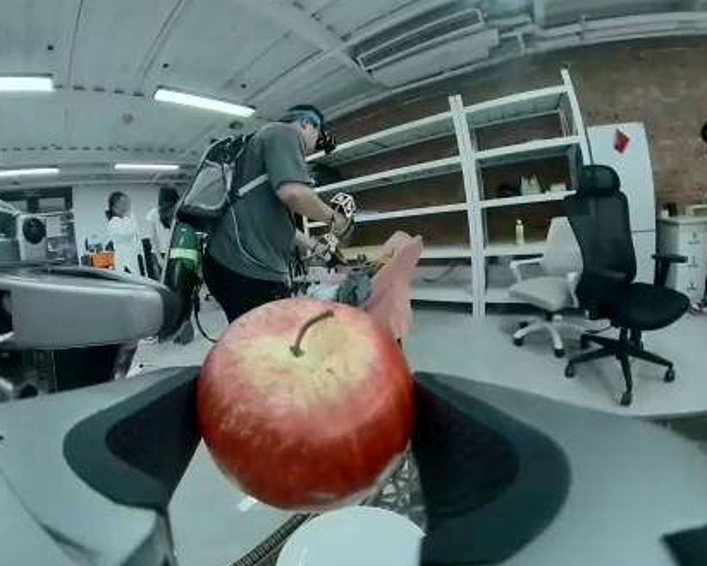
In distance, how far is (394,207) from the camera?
116.04 inches

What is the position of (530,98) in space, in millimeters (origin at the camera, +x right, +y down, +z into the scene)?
(1504, -1398, 1604)

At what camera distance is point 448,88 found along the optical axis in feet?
7.602

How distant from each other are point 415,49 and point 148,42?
2.400m

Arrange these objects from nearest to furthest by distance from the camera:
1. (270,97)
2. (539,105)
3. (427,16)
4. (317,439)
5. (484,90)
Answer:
(317,439)
(427,16)
(539,105)
(484,90)
(270,97)

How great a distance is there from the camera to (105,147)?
2.561 m

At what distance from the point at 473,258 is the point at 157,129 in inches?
171.12

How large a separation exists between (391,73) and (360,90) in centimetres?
84.0

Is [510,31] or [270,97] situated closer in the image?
[510,31]

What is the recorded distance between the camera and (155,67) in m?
1.495

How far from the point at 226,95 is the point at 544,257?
371.2cm

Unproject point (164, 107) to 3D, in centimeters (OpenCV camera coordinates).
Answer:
(-229.7, -211.3, 219.0)

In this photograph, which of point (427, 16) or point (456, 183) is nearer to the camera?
point (427, 16)

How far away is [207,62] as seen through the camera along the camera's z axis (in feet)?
5.586

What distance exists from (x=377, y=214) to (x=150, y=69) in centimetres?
276.5

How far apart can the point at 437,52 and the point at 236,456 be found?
293.4 centimetres

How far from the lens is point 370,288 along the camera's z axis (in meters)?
1.297

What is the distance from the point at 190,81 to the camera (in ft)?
6.255

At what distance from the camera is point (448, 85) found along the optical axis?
2306 mm

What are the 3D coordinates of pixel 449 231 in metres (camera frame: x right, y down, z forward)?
(1.044, -0.530, 2.712)

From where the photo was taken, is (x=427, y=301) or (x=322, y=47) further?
(x=427, y=301)

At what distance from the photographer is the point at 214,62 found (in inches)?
68.29

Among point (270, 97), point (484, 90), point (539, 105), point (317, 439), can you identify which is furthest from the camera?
point (270, 97)
